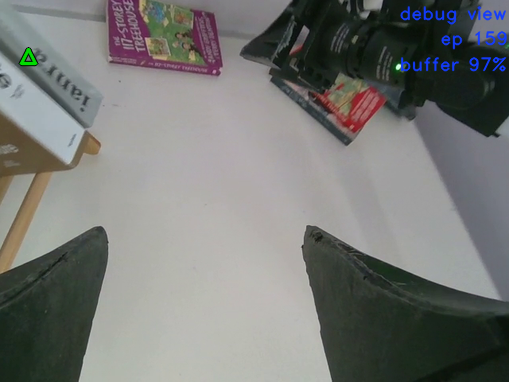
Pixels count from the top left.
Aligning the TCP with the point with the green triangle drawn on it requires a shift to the left.
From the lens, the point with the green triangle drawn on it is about 291 mm away.
